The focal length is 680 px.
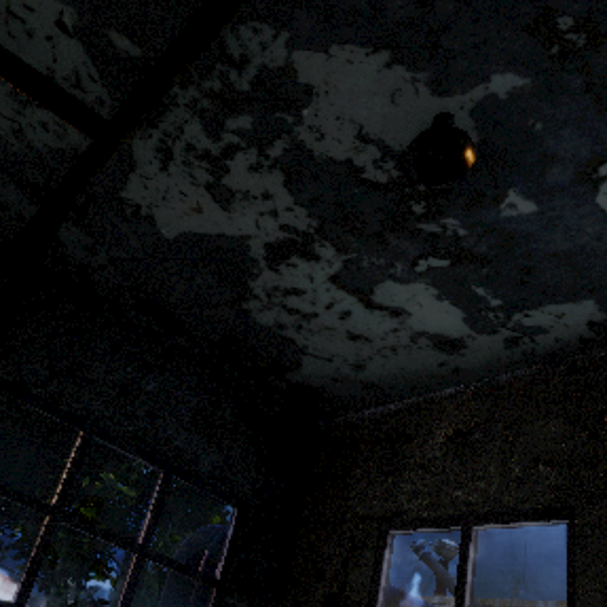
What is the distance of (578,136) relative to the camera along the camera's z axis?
5871 millimetres

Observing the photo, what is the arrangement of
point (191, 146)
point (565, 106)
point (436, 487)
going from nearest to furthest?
point (565, 106) → point (191, 146) → point (436, 487)

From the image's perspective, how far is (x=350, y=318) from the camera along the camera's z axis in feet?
28.4

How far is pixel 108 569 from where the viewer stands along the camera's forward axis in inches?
569

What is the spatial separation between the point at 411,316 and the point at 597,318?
1924mm

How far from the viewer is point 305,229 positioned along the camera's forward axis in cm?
742

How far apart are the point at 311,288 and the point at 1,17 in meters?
4.40

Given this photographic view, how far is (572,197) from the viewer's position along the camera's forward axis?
6412 mm

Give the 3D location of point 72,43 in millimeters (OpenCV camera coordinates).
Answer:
(-2091, -2320, 5925)

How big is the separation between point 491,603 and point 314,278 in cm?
3145

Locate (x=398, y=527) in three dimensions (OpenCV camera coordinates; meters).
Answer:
(1.17, 2.93, 8.95)

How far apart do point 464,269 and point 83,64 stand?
4338 mm

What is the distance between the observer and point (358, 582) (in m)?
8.88

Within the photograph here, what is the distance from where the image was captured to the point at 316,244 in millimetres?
7589

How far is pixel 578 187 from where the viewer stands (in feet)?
20.7

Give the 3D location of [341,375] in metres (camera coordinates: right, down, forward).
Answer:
(0.47, 1.05, 9.90)

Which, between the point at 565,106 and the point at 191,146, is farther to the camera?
the point at 191,146

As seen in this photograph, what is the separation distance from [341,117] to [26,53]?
2973 mm

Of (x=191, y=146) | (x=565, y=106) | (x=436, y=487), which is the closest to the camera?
(x=565, y=106)

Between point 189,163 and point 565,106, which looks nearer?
point 565,106

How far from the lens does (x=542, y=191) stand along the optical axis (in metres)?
6.41

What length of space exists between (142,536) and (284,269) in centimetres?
400
